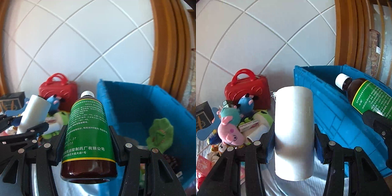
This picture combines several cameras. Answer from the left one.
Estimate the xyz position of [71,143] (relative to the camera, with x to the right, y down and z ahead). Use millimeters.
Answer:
(-24, 44, 80)

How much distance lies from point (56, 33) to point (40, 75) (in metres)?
0.373

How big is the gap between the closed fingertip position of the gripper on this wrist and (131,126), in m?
0.566

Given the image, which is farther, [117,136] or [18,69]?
[18,69]

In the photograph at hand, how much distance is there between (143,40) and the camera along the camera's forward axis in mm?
594

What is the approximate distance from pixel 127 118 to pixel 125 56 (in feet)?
1.555

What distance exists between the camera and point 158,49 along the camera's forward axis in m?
0.549

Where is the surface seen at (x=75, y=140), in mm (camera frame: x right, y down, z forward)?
(-20, 41, 81)

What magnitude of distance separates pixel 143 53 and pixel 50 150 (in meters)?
0.834

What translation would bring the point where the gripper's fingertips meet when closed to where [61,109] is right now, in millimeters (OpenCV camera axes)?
(-249, 38, 512)

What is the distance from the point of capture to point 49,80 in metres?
0.590

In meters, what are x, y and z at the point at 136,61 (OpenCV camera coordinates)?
(0.324, -0.302, 0.682)

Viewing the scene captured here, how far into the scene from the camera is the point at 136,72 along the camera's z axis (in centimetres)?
72.4

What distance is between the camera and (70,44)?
587 millimetres

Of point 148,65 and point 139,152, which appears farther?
point 148,65

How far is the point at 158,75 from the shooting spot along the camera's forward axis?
64.3 centimetres

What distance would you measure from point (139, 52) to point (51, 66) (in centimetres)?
71.7

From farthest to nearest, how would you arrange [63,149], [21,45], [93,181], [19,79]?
[19,79] → [21,45] → [63,149] → [93,181]

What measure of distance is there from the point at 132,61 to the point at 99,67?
28.1 cm

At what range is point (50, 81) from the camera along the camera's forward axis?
59.7cm

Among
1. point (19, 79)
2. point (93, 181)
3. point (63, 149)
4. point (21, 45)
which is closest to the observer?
point (93, 181)

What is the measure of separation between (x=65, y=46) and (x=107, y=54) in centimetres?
31.8

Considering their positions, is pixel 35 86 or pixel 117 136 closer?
pixel 117 136

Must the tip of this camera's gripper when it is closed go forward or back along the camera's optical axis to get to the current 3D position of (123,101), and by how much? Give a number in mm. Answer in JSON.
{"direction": "forward", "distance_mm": 449}

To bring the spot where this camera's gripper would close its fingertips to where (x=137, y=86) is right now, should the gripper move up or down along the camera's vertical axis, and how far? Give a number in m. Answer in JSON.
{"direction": "up", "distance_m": 0.116}

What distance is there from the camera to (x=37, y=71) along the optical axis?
63.9 centimetres

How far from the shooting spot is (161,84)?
67.0cm
